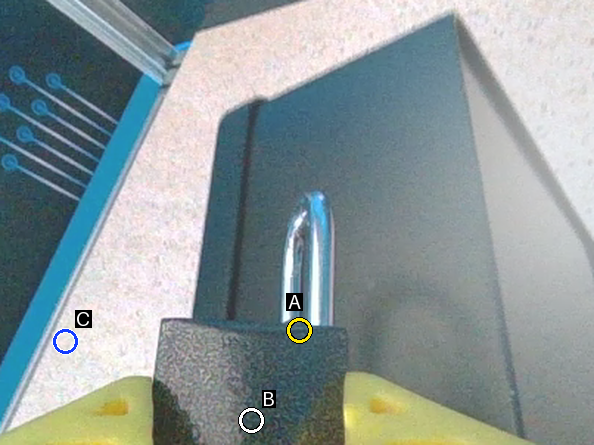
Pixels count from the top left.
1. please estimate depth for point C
around 54.7 cm
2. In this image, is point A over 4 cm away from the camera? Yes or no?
yes
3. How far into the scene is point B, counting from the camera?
around 8.5 cm
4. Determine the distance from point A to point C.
around 52.1 cm
